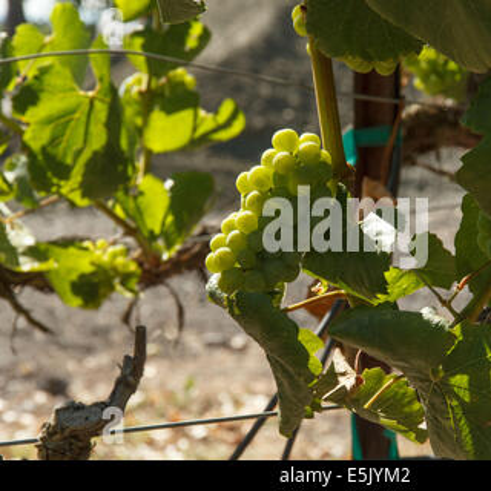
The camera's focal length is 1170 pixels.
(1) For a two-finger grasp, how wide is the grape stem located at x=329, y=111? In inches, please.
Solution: 0.4
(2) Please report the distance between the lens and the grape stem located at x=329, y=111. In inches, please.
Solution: 25.9
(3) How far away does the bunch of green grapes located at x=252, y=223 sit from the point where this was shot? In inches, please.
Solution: 24.9
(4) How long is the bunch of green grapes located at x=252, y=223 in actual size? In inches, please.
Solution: 3.8
